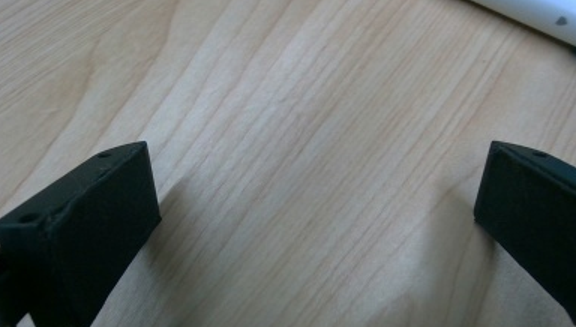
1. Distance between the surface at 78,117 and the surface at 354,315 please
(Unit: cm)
10.5 centimetres
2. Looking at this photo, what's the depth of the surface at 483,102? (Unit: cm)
10.8 centimetres
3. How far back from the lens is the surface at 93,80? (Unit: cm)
11.4 centimetres
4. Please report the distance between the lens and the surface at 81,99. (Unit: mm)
111 millimetres
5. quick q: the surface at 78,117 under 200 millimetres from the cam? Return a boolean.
true
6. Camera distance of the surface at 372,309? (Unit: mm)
85 millimetres
